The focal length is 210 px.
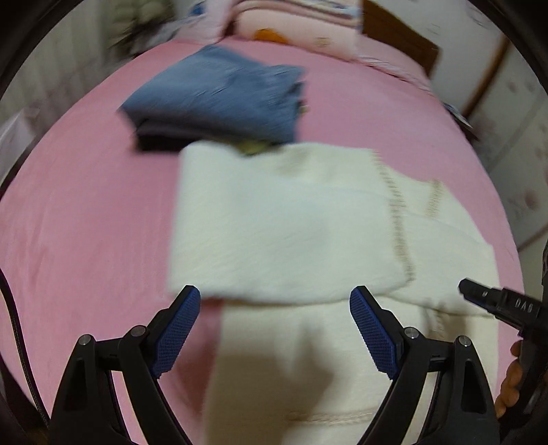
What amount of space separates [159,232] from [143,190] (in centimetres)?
8.0

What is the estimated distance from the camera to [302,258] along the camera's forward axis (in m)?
0.23

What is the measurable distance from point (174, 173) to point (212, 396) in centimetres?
29.1

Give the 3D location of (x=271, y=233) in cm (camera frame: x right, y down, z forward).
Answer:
(-0.2, 0.2, 23.6)

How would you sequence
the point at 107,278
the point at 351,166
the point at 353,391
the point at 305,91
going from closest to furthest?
the point at 353,391 → the point at 107,278 → the point at 351,166 → the point at 305,91

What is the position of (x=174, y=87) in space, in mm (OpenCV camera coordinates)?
(-153, -225, 246)

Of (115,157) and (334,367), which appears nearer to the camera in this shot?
(334,367)

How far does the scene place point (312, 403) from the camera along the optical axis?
156mm

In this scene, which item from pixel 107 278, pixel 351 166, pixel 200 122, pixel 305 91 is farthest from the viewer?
pixel 305 91

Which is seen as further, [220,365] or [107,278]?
[107,278]

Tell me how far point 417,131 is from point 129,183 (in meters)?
0.78

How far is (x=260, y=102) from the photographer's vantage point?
27.1 cm

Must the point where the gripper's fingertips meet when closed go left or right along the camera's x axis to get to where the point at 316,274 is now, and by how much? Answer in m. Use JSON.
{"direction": "right", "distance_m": 0.048}

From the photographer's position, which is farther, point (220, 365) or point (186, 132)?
point (186, 132)

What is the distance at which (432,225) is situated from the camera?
12.21 inches

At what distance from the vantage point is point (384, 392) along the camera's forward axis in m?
0.16

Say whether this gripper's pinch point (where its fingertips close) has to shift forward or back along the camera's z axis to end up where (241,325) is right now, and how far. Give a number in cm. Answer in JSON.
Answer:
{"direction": "forward", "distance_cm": 5.7}

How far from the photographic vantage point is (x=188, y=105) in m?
0.24

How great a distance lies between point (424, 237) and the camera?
29.4 centimetres

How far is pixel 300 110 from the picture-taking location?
0.42 meters

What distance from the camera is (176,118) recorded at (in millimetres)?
245

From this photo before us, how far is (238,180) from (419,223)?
1.002ft

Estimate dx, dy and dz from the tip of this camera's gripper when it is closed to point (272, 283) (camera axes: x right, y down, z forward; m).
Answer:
(-0.001, 0.016, 0.080)

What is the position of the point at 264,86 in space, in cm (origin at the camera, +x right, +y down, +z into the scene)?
(-1.3, -24.0, 28.8)

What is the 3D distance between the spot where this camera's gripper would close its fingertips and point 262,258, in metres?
0.09

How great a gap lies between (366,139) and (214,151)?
1.116 feet

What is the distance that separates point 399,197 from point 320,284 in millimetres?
235
